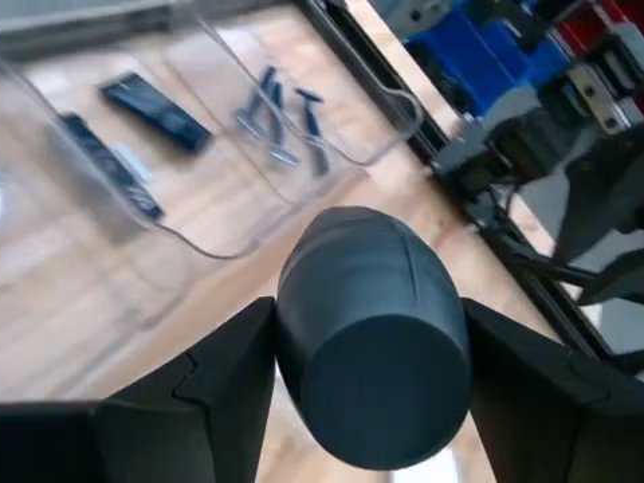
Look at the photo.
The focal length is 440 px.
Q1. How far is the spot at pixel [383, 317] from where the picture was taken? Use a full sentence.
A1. The distance from the camera to the spot at pixel [383, 317] comes out to 0.073 m.

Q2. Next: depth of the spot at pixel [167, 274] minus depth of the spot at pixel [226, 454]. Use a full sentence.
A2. Relative to the camera, the spot at pixel [167, 274] is deeper than the spot at pixel [226, 454] by 0.293 m.

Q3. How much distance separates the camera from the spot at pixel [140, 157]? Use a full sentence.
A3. From the lens, the spot at pixel [140, 157] is about 0.390 m away.

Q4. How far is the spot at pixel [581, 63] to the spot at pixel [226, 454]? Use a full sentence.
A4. Between the spot at pixel [581, 63] and the spot at pixel [226, 454], the distance is 0.268 m.

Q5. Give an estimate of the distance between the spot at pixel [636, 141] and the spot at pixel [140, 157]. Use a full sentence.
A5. distance from the spot at pixel [636, 141] to the spot at pixel [140, 157] is roughly 0.366 m

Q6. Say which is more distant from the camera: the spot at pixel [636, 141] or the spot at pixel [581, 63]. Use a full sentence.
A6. Of the spot at pixel [636, 141] and the spot at pixel [581, 63], the one with the larger depth is the spot at pixel [581, 63].

